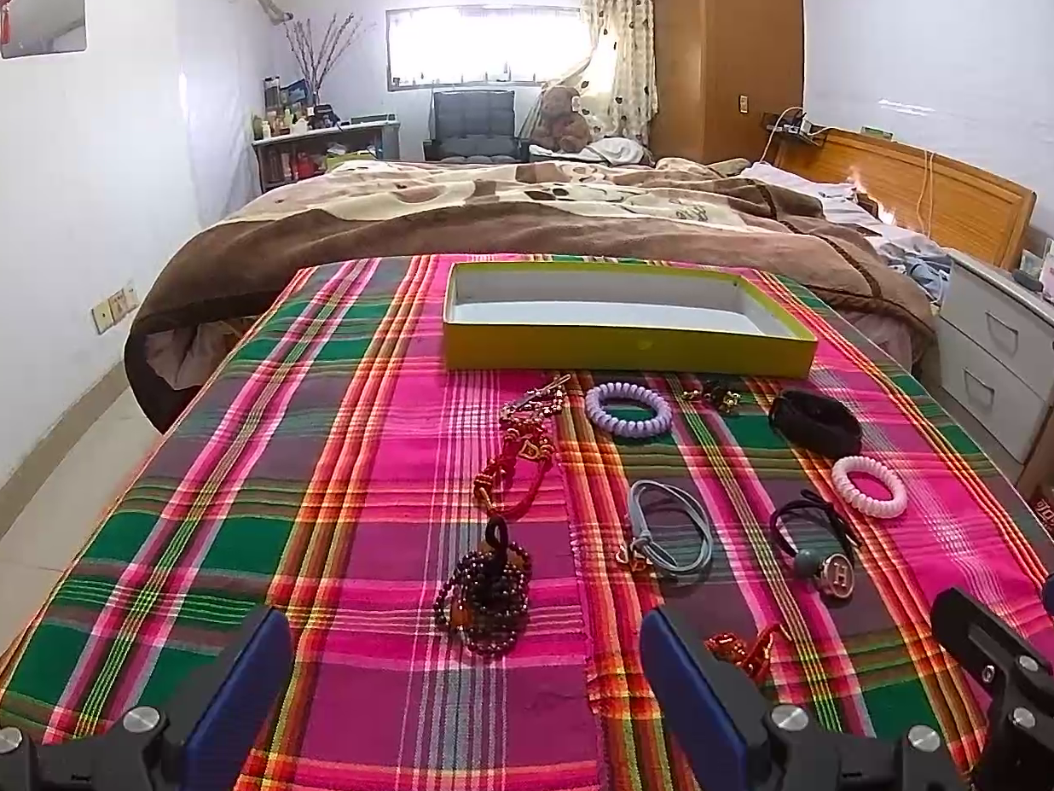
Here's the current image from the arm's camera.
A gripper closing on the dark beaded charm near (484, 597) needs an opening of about 3.2 centimetres.
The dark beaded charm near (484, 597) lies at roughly 19.0 centimetres from the camera.
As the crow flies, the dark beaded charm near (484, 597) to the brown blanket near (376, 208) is 98.3 centimetres.
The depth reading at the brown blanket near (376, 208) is 96.3 centimetres.
